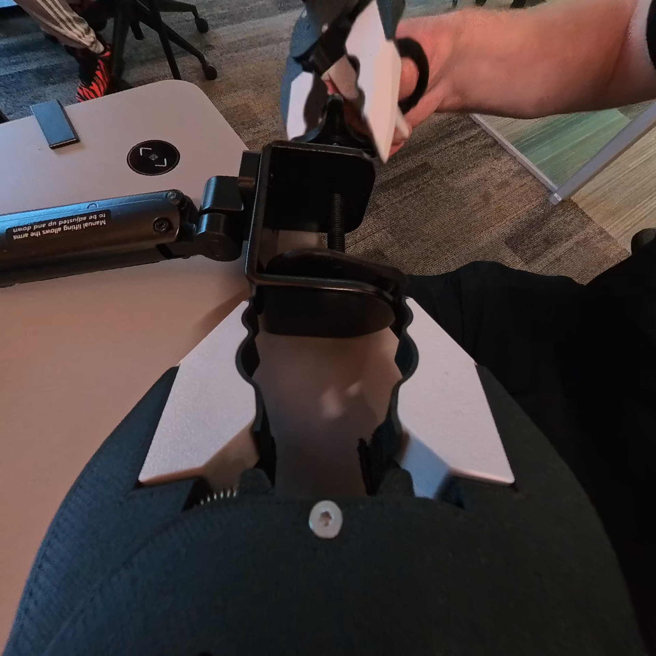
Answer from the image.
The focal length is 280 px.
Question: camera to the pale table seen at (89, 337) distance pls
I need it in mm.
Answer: 154 mm

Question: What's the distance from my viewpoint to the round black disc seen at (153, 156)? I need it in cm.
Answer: 20 cm

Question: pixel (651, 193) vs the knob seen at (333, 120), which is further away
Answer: pixel (651, 193)

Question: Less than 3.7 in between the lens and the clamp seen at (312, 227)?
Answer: no

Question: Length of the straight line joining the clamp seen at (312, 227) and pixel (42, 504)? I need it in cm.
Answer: 20 cm

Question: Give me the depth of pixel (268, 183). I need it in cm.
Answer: 14 cm

